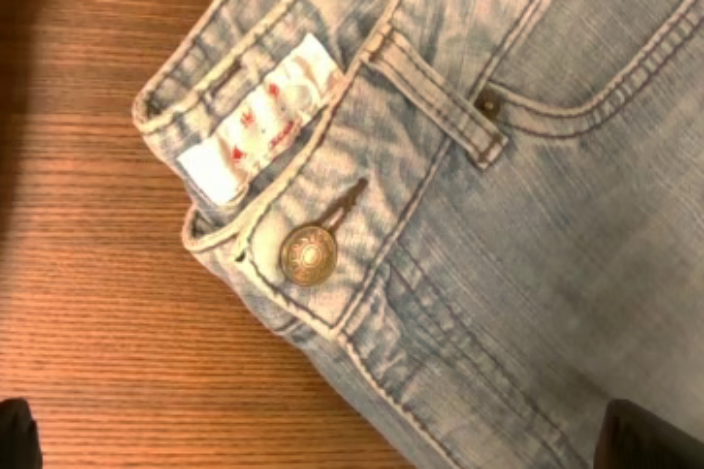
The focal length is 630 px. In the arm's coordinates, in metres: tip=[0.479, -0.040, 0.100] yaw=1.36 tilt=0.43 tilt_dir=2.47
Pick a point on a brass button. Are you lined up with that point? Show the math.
Brass button: pixel (311, 249)
Where the gripper would land: (260, 305)
Error right in the image ≈ 0.015 m
Error up in the image ≈ 0.016 m
Image right, in the arm's axes = (cos(yaw), sin(yaw)) = (cos(1.36), sin(1.36)) = (0.209, 0.978)
Image up, in the arm's axes = (-sin(yaw), cos(yaw)) = (-0.978, 0.209)
Move = error right × image right + error up × image up = 0.015 × (0.209, 0.978) + 0.016 × (-0.978, 0.209) = (-0.013, 0.018) m
New position = tip + move = (0.479, -0.040) + (-0.013, 0.018) = (0.466, -0.022) m
Length of the move = √((-0.013)² + 0.018²) = 0.022 m
Lined up (within 0.02 m)? 0.022 ≥ 0.02, so no
